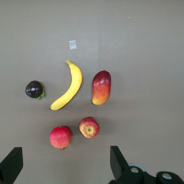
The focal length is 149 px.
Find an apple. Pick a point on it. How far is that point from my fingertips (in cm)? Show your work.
Where the fingertips would meet: at (67, 149), depth ≈ 16.4 cm
Apple: at (89, 127), depth ≈ 51.0 cm
Ahead = object depth − fingertip depth = 51.0 − 16.4 = 34.6 cm
Right of the fingertips ≈ 5.3 cm
Down from the fingertips ≈ 5.4 cm
Straight-line distance = √(ahead² + right² + down²) = √(34.6² + 5.3² + 5.4²) = 35.4 cm
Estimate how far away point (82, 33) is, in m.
0.520
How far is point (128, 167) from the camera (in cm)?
10.8
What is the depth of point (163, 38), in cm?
51.1
